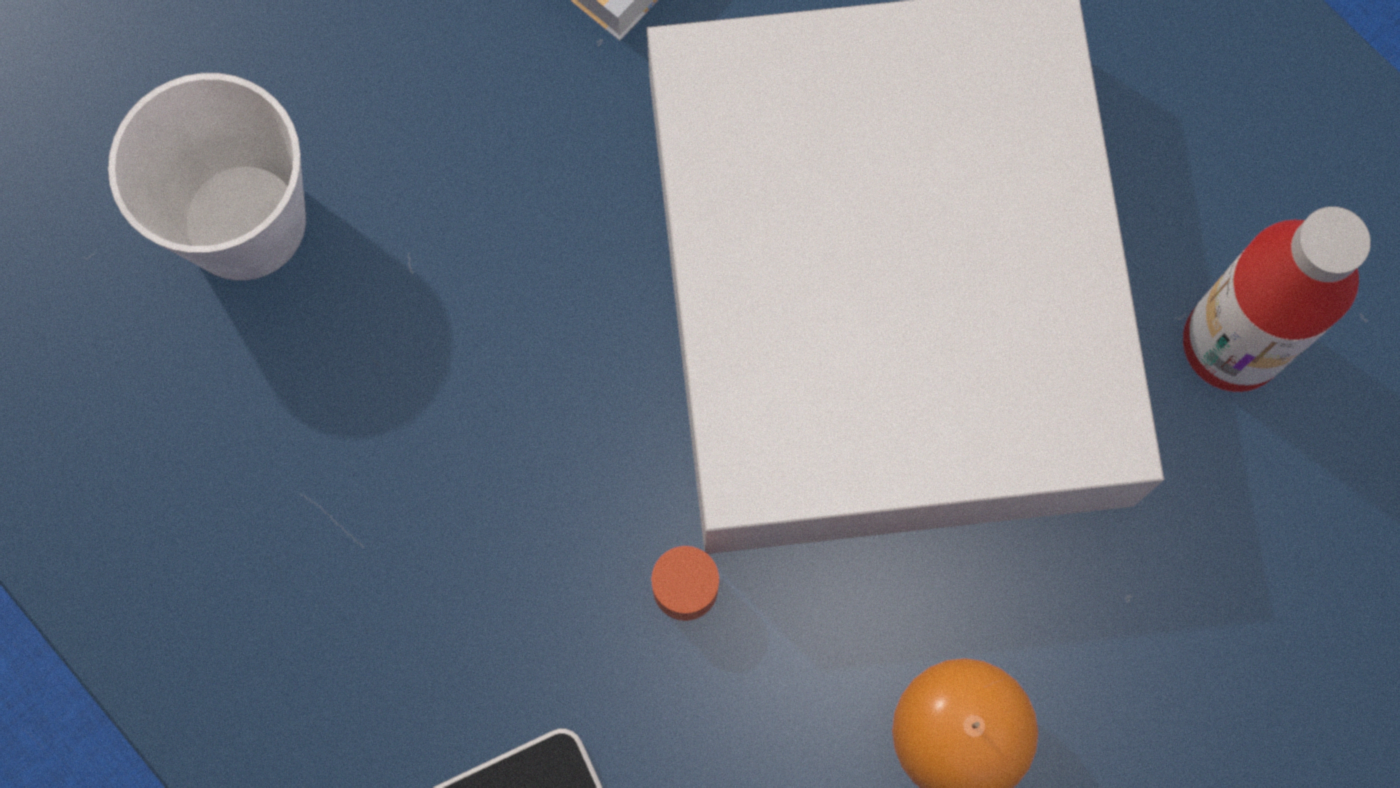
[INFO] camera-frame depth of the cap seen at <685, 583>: 93.9 cm.
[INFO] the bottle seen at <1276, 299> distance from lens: 87.6 cm.
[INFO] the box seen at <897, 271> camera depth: 93.9 cm.
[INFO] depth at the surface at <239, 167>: 101.6 cm.
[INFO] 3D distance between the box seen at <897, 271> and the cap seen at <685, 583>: 18.1 cm.
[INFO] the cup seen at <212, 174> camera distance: 101.4 cm.
